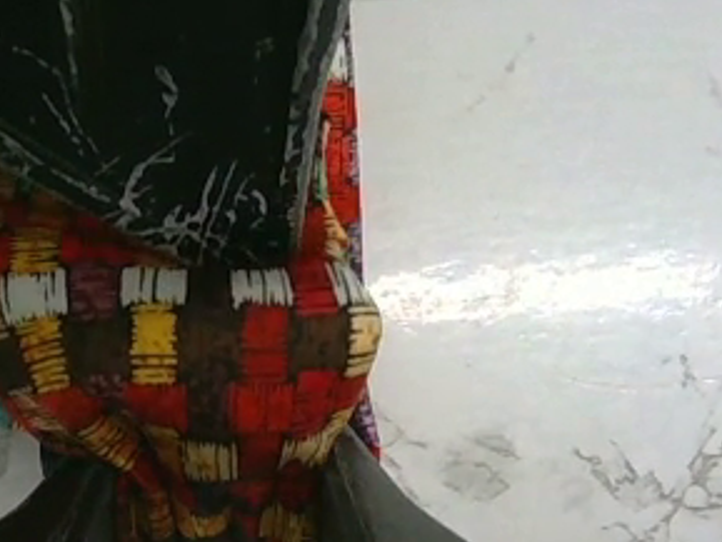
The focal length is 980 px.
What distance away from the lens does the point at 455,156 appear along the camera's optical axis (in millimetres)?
160

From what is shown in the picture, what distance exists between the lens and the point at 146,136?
0.310ft

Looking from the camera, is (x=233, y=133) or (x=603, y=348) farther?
(x=603, y=348)

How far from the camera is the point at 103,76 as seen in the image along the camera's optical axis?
8.8 cm

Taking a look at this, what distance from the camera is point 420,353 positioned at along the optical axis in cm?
16.7

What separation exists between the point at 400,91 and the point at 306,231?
0.049 metres

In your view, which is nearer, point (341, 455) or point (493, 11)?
point (341, 455)

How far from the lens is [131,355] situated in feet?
0.346

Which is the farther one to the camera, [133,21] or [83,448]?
[83,448]

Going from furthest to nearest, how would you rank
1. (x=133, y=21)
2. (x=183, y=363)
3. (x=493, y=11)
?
(x=493, y=11) → (x=183, y=363) → (x=133, y=21)

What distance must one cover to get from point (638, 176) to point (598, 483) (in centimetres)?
5.4

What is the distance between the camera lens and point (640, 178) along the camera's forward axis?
6.46 inches

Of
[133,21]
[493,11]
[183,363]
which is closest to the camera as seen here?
[133,21]

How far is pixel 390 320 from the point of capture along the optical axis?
165 millimetres

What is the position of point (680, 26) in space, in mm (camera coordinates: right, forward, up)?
(48, 159, 37)

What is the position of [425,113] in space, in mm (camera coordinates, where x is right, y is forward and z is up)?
(10, 157, 24)

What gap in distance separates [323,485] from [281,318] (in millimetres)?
24

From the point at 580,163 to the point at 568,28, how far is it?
2.1 centimetres

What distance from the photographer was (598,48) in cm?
15.8

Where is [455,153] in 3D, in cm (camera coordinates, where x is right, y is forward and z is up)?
(1.5, 15.9, 1.8)

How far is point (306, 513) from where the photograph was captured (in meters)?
0.125
